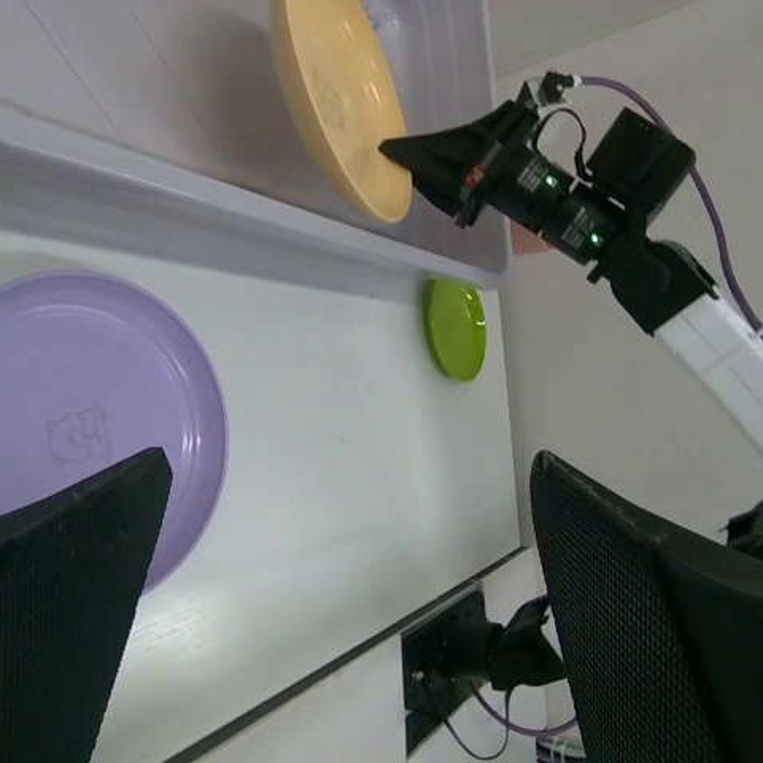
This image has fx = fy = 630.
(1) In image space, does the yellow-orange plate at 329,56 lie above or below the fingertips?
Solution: above
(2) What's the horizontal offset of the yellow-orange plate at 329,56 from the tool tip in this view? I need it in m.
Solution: left by 0.029 metres
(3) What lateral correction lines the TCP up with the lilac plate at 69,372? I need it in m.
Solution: left by 0.177 metres
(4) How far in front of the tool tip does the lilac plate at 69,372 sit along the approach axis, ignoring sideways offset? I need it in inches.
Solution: roughly 6.3 inches
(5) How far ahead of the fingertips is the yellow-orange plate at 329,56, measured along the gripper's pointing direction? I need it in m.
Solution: roughly 0.414 metres
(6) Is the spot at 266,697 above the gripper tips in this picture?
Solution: no
